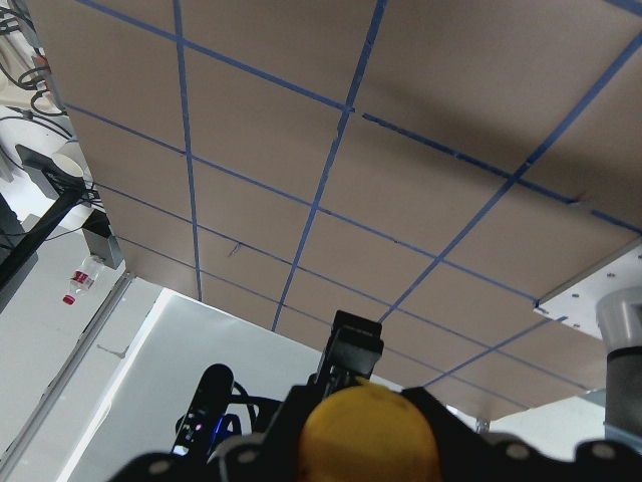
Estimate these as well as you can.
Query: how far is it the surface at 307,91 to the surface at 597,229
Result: 17.3 inches
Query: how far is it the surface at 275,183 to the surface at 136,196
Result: 15.0 inches
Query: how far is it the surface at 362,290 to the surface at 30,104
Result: 31.1 inches
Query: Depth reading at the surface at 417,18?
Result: 19.0 inches
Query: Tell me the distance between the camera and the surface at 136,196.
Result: 39.6 inches
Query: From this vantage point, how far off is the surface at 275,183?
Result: 31.5 inches
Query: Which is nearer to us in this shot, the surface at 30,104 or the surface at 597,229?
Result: the surface at 597,229
